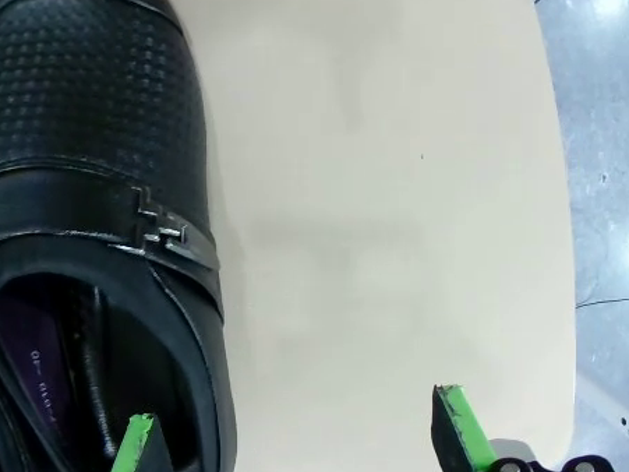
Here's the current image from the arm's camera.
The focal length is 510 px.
range to the spot at pixel (170, 366): 14.9 centimetres
the small metal buckle at pixel (162, 226) camera distance: 14.7 centimetres
Distance (the spot at pixel (170, 366), the small metal buckle at pixel (162, 226)): 4.3 centimetres
